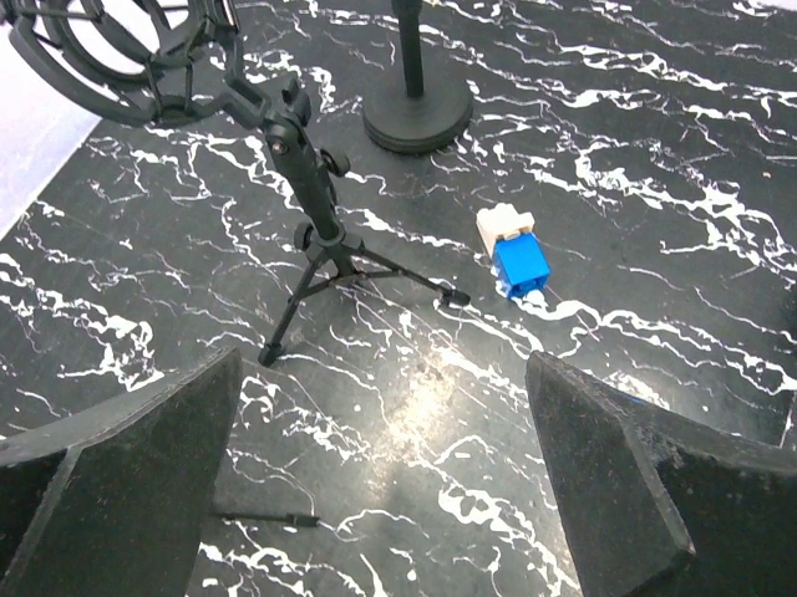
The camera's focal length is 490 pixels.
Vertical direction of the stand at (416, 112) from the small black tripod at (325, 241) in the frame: up
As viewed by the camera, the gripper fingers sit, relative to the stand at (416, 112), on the left.
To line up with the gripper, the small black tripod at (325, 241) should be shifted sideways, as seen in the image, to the right.
